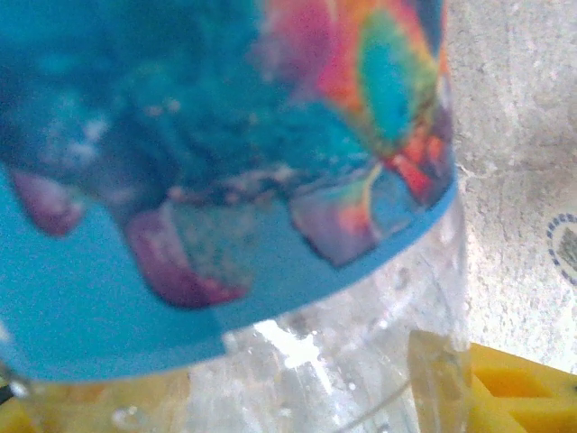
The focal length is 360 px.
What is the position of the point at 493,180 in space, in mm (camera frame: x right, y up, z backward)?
(71, 13, -124)

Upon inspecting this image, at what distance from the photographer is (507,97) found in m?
0.114

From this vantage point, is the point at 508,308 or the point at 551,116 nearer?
the point at 551,116

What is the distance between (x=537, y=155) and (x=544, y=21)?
1.67 inches

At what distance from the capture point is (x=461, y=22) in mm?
105

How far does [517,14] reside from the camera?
0.347 ft

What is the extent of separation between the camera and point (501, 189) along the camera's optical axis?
4.97 inches

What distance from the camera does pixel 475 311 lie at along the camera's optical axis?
0.476ft

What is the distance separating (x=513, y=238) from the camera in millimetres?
134

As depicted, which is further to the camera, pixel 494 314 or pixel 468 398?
pixel 494 314

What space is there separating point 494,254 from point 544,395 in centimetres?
8.3

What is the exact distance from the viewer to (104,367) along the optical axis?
0.231ft

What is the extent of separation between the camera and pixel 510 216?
130 mm

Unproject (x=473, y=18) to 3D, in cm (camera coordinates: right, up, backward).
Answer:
(5.4, 5.9, -10.5)

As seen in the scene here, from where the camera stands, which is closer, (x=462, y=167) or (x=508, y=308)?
(x=462, y=167)

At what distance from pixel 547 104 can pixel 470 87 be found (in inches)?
1.14

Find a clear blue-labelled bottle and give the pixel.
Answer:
[226, 180]

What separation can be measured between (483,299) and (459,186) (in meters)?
0.052
